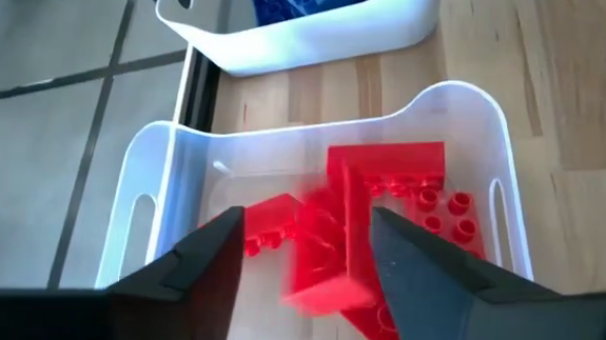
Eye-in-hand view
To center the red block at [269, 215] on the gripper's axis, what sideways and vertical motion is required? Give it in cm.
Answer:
Aligning the claw with the red block at [269, 215] in the gripper's frame takes 1.8 centimeters left and 4.4 centimeters down.
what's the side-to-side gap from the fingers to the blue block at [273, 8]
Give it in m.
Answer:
Should be 0.018 meters left.
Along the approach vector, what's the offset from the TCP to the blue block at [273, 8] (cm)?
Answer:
20.6 centimeters.
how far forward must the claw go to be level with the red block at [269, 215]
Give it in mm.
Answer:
Around 88 millimeters forward.
